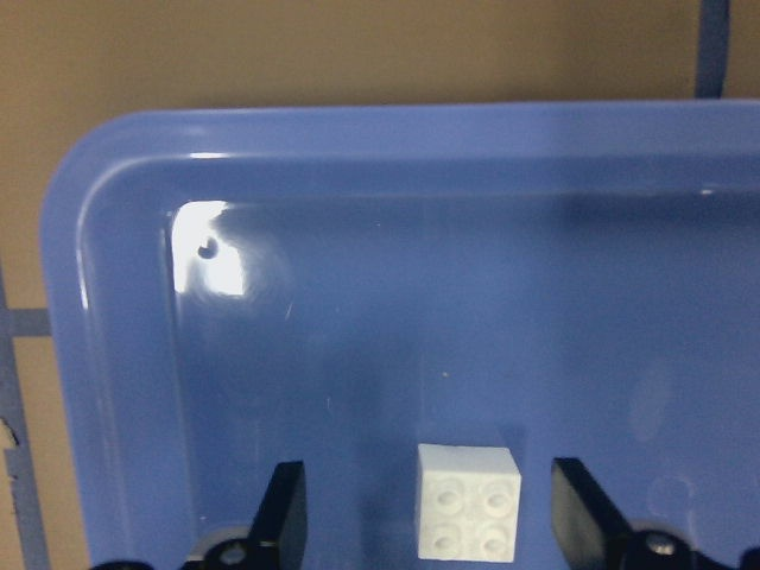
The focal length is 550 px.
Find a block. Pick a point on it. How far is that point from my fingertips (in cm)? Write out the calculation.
Where the fingertips would meet: at (425, 484), depth ≈ 16.0 cm
Block: at (468, 486), depth ≈ 18.4 cm
Ahead = object depth - fingertip depth = 18.4 - 16.0 = 2.4 cm
Right of the fingertips ≈ 1.6 cm
Down from the fingertips ≈ 0.9 cm
Distance = √(ahead² + right² + down²) = √(2.4² + 1.6² + 0.9²) = 3.0 cm
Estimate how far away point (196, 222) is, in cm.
18.4
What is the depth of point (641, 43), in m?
0.174
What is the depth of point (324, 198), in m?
0.180
